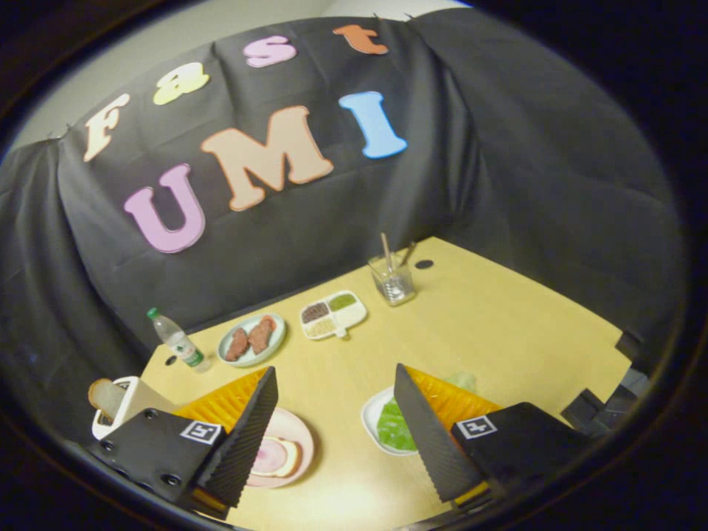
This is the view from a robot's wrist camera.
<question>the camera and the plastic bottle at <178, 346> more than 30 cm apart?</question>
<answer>Yes</answer>
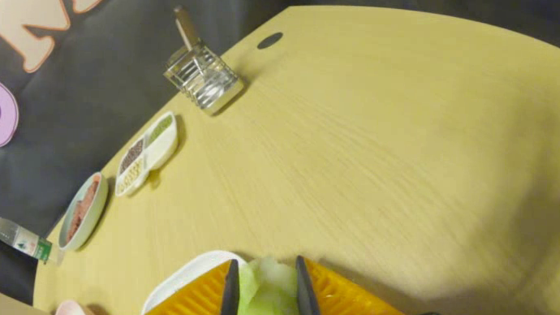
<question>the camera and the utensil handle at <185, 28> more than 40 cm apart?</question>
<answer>No</answer>
